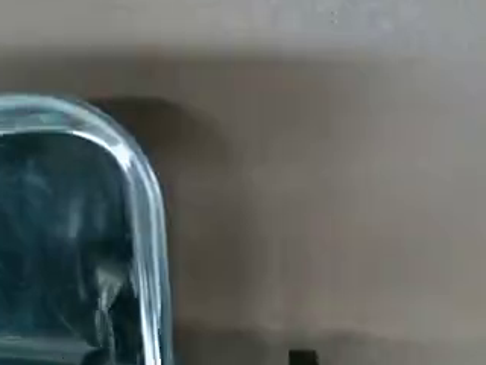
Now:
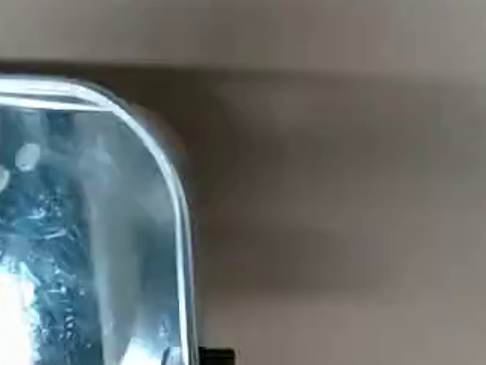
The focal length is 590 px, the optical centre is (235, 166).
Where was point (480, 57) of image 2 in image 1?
[332, 118]
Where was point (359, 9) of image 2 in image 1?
[169, 58]
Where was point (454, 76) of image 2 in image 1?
[301, 145]
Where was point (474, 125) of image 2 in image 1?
[332, 209]
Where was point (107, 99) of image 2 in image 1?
moved
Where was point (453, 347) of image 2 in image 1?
out of view
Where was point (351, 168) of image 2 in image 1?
[175, 274]
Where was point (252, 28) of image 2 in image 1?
[24, 85]
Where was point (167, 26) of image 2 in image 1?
out of view
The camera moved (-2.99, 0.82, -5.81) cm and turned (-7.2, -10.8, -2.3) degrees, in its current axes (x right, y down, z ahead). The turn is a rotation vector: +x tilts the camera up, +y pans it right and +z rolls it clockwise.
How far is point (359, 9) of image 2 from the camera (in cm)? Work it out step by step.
Match in image 1: (169, 58)
Lens distortion: small
Corrected for the turn = (169, 58) rotated by (7.2, 10.8, 2.3) degrees = (286, -21)
Shift in x = 286 - 359 = -73 px
Pixels from centre = 286 - 235 = 51 px
Depth = (focal length * move right - pixels from centre * move ahead) / shift = (590 * (-2.99) - 51 * (-5.81)) / (-73) = (-1764.1 - (-296.31)) / (-73) = -1467.79 / (-73) = 20.1 cm
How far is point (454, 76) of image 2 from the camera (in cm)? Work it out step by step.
Match in image 1: (301, 145)
Lens distortion: small
Corrected for the turn = (301, 145) rotated by (7.2, 10.8, 2.3) degrees = (422, 73)
Shift in x = 422 - 454 = -32 px
Pixels from centre = 422 - 235 = 187 px
Depth = (focal length * move right - pixels from centre * move ahead) / shift = (590 * (-2.99) - 187 * (-5.81)) / (-32) = (-1764.1 - (-1086.47)) / (-32) = -677.63 / (-32) = 21.2 cm
